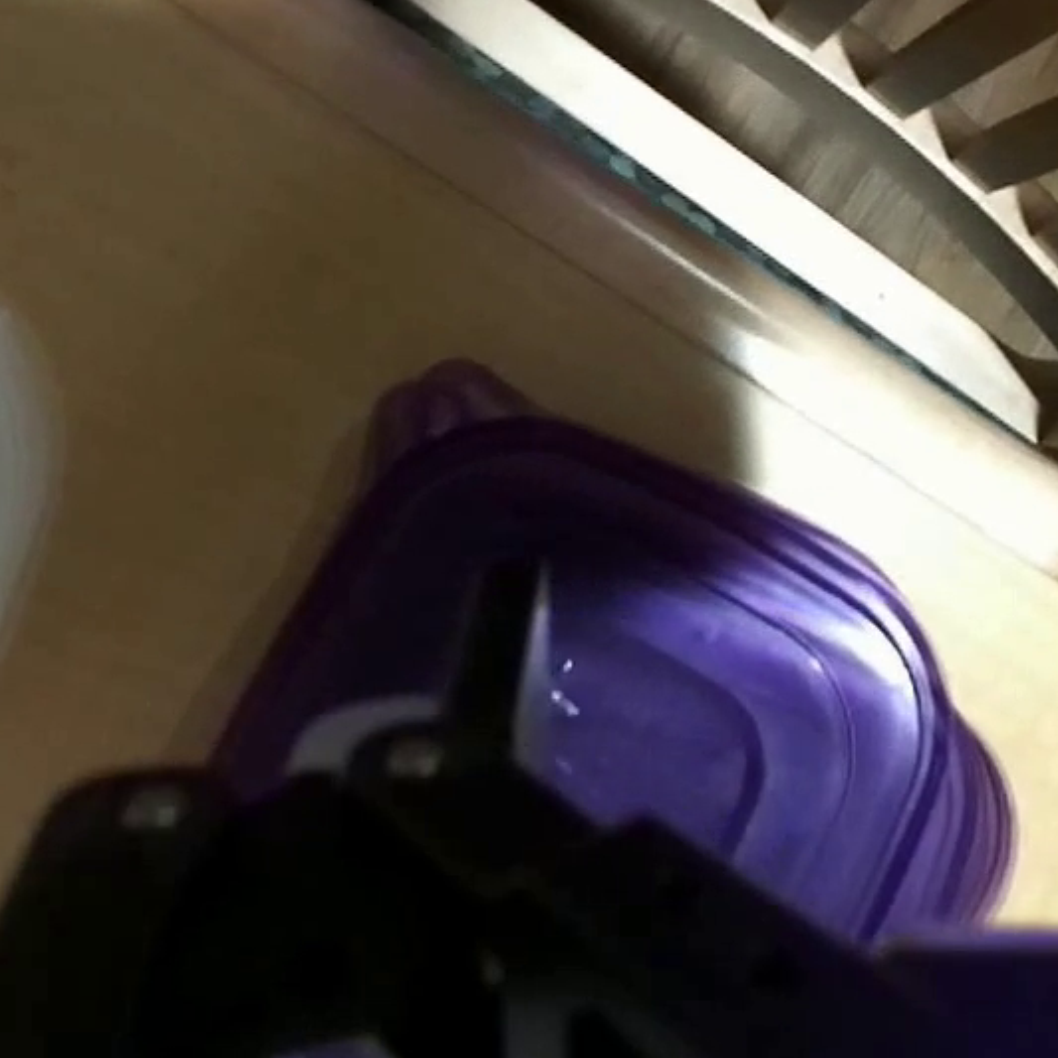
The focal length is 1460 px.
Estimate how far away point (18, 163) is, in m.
0.35
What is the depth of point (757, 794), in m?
0.36
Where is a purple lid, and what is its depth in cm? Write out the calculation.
Position in the image: (743, 715)
Edge pixels: (324, 562), (1000, 879)
Apparent size = √((1000 − 324)² + (879 − 562)²) = 747 px
True size ≈ 19.5 cm
Distance from the camera = focal length × true size ÷ apparent size = 1460 × 19.5 ÷ 747 = 38.1 cm
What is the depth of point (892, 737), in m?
0.35
